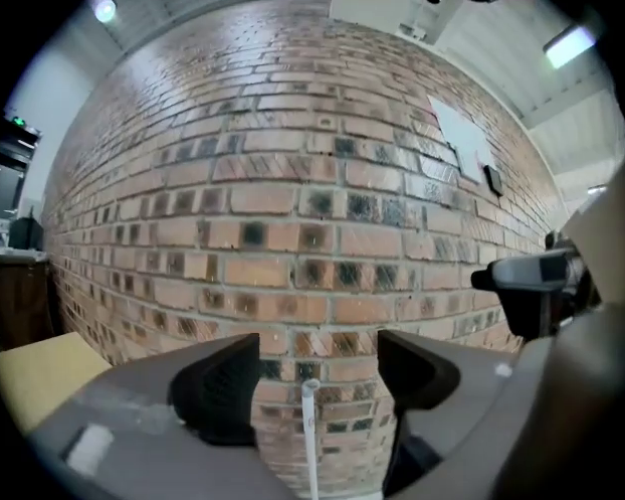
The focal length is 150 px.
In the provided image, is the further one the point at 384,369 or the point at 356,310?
the point at 356,310

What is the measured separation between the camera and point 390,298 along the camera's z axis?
0.802 feet

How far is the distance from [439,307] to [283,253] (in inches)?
13.02

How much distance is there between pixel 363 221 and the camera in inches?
9.81

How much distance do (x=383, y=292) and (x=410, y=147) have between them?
0.316 metres

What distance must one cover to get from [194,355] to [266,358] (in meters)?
0.236

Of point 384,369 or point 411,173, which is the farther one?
point 411,173

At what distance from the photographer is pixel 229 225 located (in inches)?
9.33

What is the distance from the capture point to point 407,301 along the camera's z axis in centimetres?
24.6

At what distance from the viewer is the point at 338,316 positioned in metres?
0.238

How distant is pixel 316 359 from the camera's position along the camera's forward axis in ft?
0.756

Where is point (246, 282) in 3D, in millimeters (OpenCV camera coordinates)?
(-108, 52, 233)

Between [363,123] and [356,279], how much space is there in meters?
0.322

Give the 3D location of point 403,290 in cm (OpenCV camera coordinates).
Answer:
(16.6, 7.3, 24.6)

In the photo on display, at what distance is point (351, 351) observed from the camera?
0.769 feet

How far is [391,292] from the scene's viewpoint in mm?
245

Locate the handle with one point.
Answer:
[310,439]
